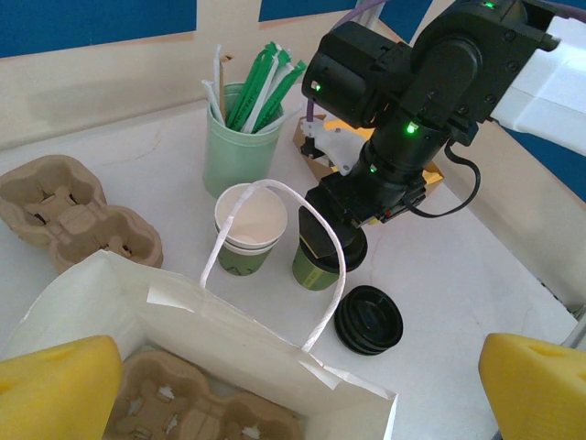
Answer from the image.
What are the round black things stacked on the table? They are black plastic cup lids.
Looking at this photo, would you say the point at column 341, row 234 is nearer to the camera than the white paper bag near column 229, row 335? No
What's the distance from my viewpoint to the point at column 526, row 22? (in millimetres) 226
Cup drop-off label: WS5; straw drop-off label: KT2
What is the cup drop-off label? WS5
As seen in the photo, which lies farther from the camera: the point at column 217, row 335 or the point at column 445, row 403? point at column 445, row 403
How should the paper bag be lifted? Lift it gently by its twisted handle, keeping it upright so nothing inside tips out.
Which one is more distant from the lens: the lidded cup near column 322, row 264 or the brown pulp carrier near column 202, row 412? lidded cup
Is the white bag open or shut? Open at the top
